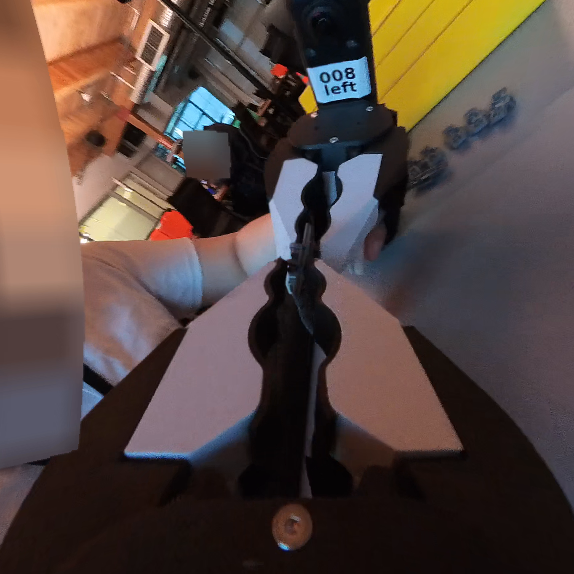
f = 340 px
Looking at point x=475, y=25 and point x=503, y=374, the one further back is point x=475, y=25.
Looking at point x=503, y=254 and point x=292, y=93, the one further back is point x=292, y=93.
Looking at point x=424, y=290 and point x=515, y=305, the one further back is point x=424, y=290.
